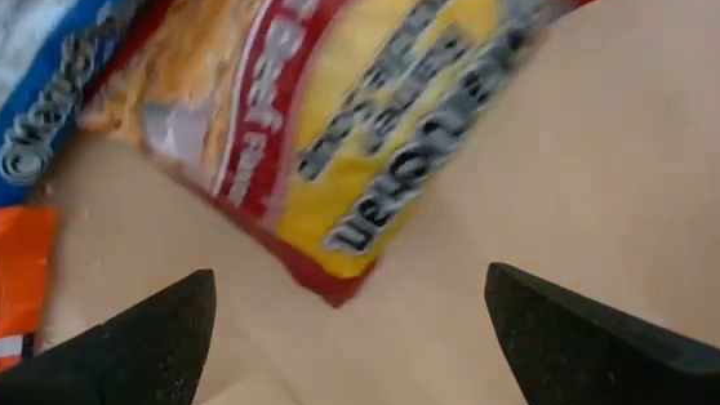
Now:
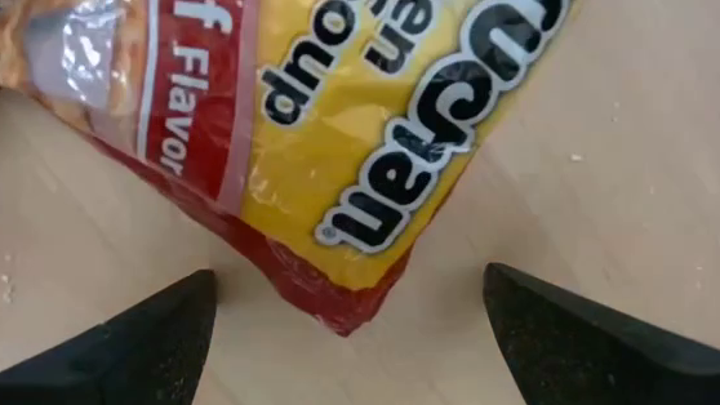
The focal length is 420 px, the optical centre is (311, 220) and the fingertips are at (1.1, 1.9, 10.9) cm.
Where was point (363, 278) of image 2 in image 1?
[350, 270]
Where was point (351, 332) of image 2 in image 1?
[341, 305]
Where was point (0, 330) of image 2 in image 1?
[92, 298]
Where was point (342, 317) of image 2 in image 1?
[336, 296]
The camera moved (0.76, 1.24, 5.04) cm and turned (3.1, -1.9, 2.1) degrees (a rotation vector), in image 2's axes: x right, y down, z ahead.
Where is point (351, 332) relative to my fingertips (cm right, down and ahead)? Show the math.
Match in image 1: (341, 305)
Lens distortion: small
With the camera's turn undone = (341, 305) rotated by (-3.1, 1.9, -2.1) degrees = (359, 328)
Shift in x = 359 - 351 = 8 px, too small to triangulate
Depth by eye ≈ 11.4 cm
Right of the camera = (x - centre x) × depth / focal length = (351 - 311) × 11.4 / 420 = 1.1 cm
Down from the camera = (y - centre y) × depth / focal length = (332 - 220) × 11.4 / 420 = 3.0 cm
From the fingertips = (right, down, depth) - fingertips = (1.1, 3.0, 11.4) - (1.1, 1.9, 10.9) = (0.0, 1.1, 0.5) cm
Between the fingers? maybe
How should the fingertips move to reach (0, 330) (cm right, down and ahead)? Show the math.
Match in image 1: (92, 298)
Lens distortion: small
With the camera's turn undone = (92, 298) rotated by (-3.1, 1.9, -2.1) degrees = (110, 328)
Shift in x = 110 - 0 = 110 px
Pixels from centre = 110 - 311 = -201 px
Depth = (focal length × move right - pixels from centre × move ahead) / shift = (420 × 0.76 - (-201) × 5.04) / 110 = (319.2 - (-1013.04)) / 110 = 1332.24 / 110 = 12.1 cm
Right of the camera = (x - centre x) × depth / focal length = (0 - 311) × 12.1 / 420 = -9.0 cm
Down from the camera = (y - centre y) × depth / focal length = (330 - 220) × 12.1 / 420 = 3.2 cm
From the fingertips = (right, down, depth) - fingertips = (-9.0, 3.2, 12.1) - (1.1, 1.9, 10.9) = (-10.1, 1.3, 1.2) cm
Between the fingers? no
